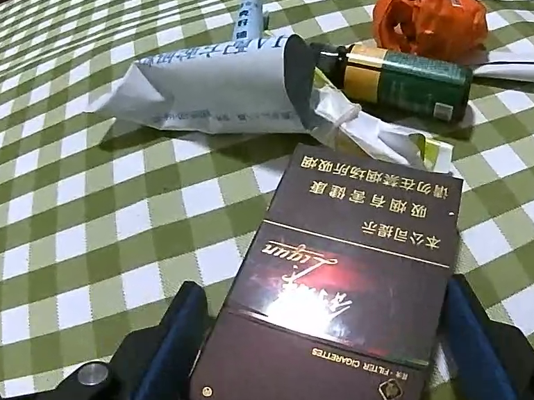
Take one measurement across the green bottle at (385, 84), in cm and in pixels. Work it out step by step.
Actual span: about 2.2 cm
Endpoints: (381, 105), (393, 51)
Span in pixels = sqrt((393 - 381)^2 + (105 - 51)^2) = 55 px
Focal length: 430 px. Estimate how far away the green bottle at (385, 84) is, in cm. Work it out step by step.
Depth = focal length * actual span / span in pixels = 430 * 2.2 / 55 = 17.2 cm
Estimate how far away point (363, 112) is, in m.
0.156
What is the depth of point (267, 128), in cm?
15.2
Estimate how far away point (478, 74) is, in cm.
18.1
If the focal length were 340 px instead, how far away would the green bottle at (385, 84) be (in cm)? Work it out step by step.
Depth = focal length * actual span / span in pixels = 340 * 2.2 / 55 = 13.6 cm
